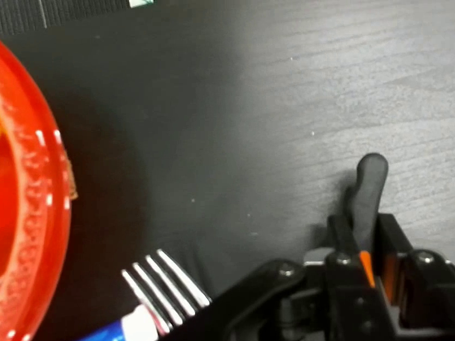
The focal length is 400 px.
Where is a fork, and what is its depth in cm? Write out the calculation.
Location: (172, 299)
Opposite edges: (142, 303), (186, 273)
Apparent size = sqrt((186 - 142)**2 + (303 - 273)**2) = 53 px
True size ~ 2.2 cm
Distance from the camera = focal length * true size / apparent size = 400 * 2.2 / 53 = 16.6 cm
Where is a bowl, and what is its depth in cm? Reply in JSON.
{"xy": [19, 206], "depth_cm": 13.5}
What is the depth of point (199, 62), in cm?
19.7
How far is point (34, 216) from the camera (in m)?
0.135
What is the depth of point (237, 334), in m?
0.095
